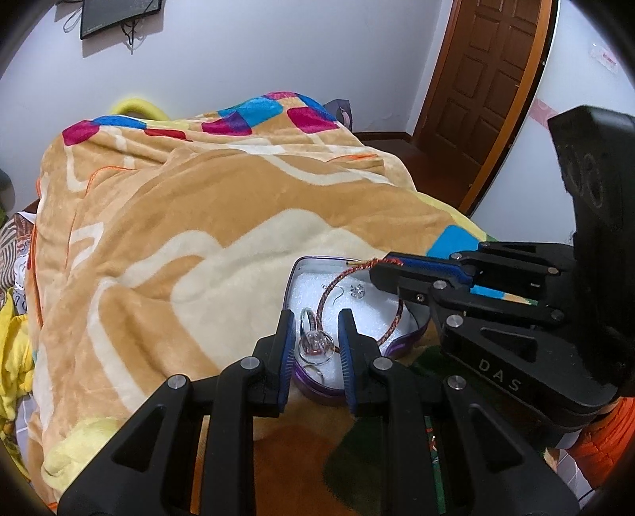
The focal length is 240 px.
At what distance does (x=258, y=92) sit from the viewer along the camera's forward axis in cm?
109.8

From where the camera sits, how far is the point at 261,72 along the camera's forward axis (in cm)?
101.0

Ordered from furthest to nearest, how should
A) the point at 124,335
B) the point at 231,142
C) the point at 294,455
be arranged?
the point at 231,142, the point at 124,335, the point at 294,455

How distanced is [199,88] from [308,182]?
1155mm

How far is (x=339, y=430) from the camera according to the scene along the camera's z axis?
0.12m

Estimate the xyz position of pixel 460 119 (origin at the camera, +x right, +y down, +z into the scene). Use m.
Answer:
(1.073, -1.035, 1.404)

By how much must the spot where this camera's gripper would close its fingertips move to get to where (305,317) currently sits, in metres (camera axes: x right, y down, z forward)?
(-0.008, 0.005, 0.026)

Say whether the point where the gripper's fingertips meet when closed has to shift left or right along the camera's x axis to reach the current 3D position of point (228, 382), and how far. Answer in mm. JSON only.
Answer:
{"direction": "left", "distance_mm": 28}

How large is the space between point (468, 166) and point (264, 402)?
1992 millimetres

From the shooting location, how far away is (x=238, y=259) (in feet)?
0.64

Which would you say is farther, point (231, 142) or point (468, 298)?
point (231, 142)

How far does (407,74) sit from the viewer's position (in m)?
1.42

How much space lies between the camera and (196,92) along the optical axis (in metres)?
0.91

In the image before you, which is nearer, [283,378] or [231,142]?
[283,378]

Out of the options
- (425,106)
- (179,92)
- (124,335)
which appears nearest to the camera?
(124,335)

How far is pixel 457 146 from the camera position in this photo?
152.9cm

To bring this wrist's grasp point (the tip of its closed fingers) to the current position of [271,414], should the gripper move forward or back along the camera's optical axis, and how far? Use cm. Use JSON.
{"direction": "back", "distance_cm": 6.4}

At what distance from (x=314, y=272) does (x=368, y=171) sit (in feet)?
0.96

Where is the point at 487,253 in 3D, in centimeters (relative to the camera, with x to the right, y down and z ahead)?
(10.7, -0.2, 12.8)

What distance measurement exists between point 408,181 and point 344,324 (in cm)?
46.2

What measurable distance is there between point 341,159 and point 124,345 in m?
0.42

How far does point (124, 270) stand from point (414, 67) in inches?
84.61

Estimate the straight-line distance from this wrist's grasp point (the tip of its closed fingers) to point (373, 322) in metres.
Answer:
0.04

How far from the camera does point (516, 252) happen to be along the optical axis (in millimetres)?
112

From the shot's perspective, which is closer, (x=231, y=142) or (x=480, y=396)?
(x=480, y=396)

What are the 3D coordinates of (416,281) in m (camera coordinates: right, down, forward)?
(0.052, 0.013, 0.121)

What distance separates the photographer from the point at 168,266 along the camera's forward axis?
17.6cm
